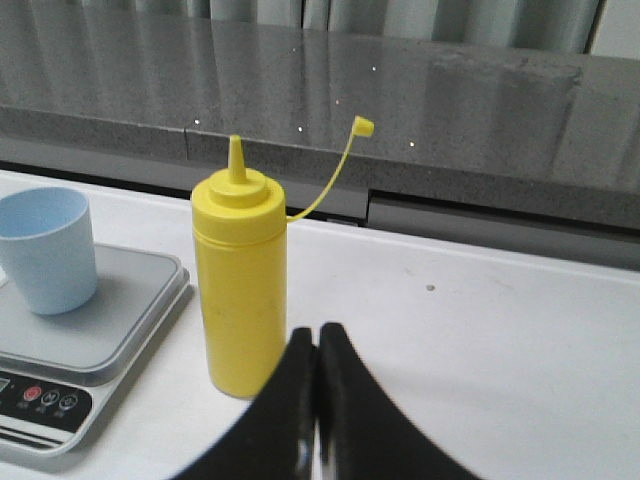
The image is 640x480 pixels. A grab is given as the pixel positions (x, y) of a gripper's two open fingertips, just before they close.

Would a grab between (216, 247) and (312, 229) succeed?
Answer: No

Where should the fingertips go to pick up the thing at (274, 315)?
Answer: [[176, 197], [297, 187]]

